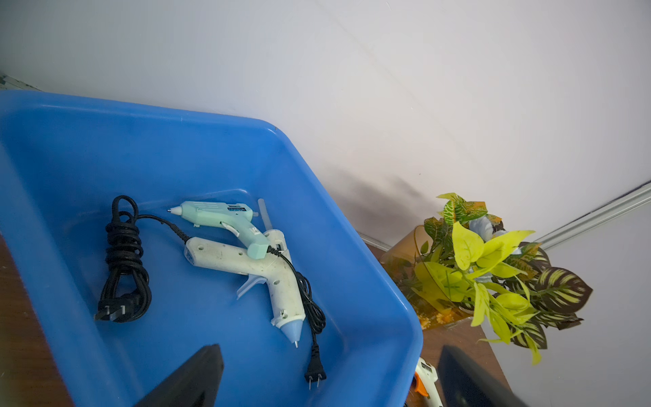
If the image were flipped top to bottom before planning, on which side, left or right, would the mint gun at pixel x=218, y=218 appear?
left
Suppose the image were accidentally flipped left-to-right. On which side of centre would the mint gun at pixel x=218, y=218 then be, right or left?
right
